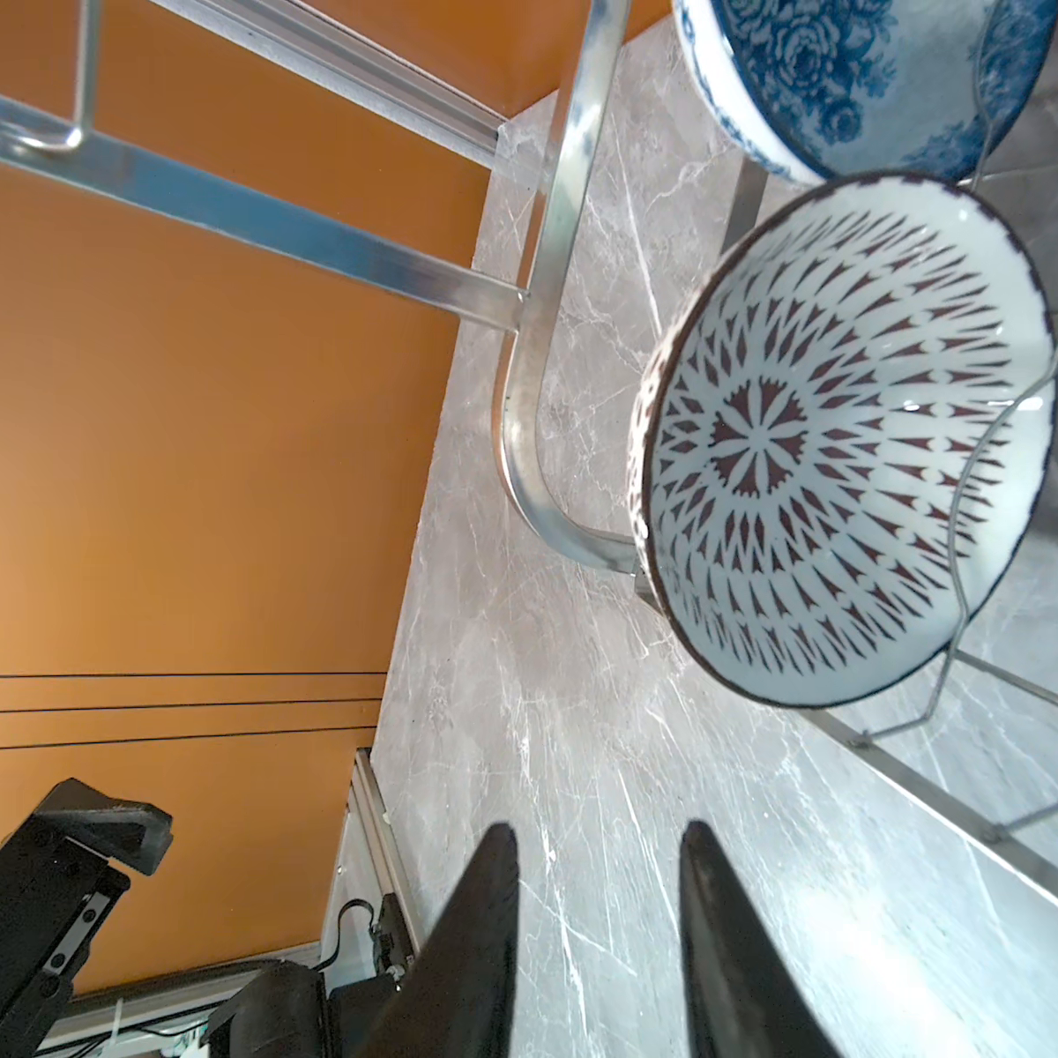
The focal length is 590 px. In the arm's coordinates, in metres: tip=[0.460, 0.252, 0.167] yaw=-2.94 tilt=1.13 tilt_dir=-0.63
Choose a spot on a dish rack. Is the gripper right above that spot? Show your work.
Dish rack: at (355, 251)
Where the gripper would land: (1013, 782)
Error right in the picture ≈ -0.058 m
Error up in the picture ≈ 0.125 m
Picture right, in the arm's axes = (cos(yaw), sin(yaw)) = (cos(-2.94), sin(-2.94)) = (-0.980, -0.200)
Picture up, in the arm's axes = (-sin(yaw), cos(yaw)) = (0.200, -0.980)
Move = error right × picture right + error up × picture up = -0.058 × (-0.980, -0.200) + 0.125 × (0.200, -0.980) = (0.082, -0.111) m
Goal = tip + move = (0.460, 0.252) + (0.082, -0.111) = (0.542, 0.141) m
Distance to move = √(0.082² + (-0.111)²) = 0.138 m
Lined up (within 0.02 m)? 0.138 ≥ 0.02, so no
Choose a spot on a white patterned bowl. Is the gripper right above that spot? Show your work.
White patterned bowl: at (860, 336)
Where the gripper would land: (1013, 782)
Error right in the picture ≈ 0.008 m (as if seen from straight overhead; perspective puts the point's pixel left of the landing spot)
Error up in the picture ≈ 0.113 m
Picture right, in the arm's axes = (cos(yaw), sin(yaw)) = (cos(-2.94), sin(-2.94)) = (-0.980, -0.200)
Picture up, in the arm's axes = (-sin(yaw), cos(yaw)) = (0.200, -0.980)
Move = error right × picture right + error up × picture up = 0.008 × (-0.980, -0.200) + 0.113 × (0.200, -0.980) = (0.015, -0.112) m
Goal = tip + move = (0.460, 0.252) + (0.015, -0.112) = (0.475, 0.140) m
Distance to move = √(0.015² + (-0.112)²) = 0.113 m
Lined up (within 0.02 m)? 0.113 ≥ 0.02, so no
